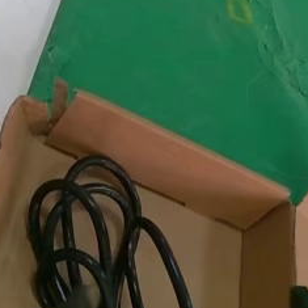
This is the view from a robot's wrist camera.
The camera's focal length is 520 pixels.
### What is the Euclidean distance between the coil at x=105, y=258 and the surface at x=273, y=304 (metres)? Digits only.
0.12

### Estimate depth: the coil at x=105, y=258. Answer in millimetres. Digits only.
313

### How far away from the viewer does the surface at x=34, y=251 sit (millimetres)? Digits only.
314

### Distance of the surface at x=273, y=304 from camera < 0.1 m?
No

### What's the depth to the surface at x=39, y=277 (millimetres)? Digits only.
305

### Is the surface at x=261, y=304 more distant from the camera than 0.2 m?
Yes

